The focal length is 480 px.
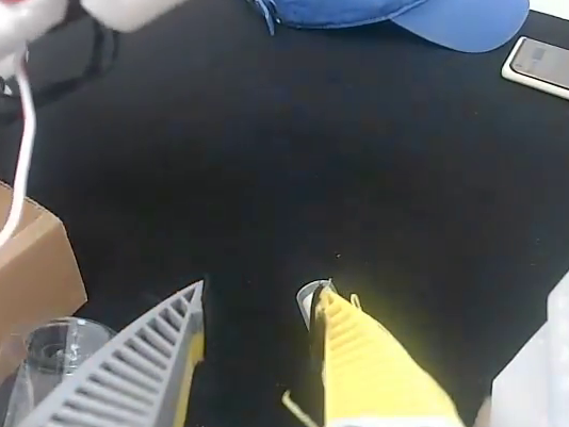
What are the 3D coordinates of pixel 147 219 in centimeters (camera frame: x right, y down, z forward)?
(-7.6, 0.4, 26.6)

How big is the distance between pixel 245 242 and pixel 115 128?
0.14 metres

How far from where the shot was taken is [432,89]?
0.39 metres

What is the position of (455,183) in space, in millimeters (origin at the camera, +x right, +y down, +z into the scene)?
(108, -19, 311)

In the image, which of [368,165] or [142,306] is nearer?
[142,306]

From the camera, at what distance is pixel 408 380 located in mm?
93

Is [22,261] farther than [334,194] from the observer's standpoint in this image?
No

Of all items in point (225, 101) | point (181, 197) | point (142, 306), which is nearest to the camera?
point (142, 306)

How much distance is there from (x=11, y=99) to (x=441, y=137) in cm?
30.9

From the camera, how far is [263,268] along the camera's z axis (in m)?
0.25

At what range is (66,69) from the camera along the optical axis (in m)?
0.38

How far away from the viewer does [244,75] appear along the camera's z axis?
392 mm

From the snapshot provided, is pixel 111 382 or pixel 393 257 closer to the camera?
pixel 111 382

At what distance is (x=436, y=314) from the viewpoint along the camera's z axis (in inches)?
9.32

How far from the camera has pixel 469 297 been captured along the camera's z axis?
0.25 meters

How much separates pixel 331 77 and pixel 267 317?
240 mm

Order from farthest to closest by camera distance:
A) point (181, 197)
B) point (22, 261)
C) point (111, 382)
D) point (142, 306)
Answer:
point (181, 197) > point (142, 306) > point (22, 261) > point (111, 382)

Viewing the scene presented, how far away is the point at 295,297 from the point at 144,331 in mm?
138

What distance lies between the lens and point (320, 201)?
0.29 m

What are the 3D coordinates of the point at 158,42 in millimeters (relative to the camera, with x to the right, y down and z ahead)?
(-111, -151, 423)

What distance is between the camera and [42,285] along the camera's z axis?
7.59 inches

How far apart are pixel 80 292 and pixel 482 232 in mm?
216

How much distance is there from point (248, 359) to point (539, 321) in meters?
0.14
